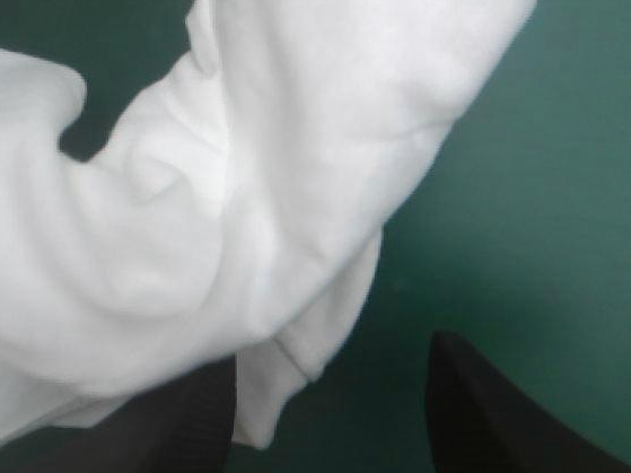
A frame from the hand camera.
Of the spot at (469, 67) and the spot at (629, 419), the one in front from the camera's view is the spot at (469, 67).
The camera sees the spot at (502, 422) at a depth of 8 cm.
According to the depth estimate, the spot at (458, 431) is 10 cm from the camera.
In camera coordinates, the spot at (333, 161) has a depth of 10 cm.
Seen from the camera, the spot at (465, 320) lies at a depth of 14 cm.
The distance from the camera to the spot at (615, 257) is 14 cm.
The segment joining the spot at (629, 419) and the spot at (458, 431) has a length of 7 cm.
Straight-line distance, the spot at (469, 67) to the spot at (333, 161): 3 cm.
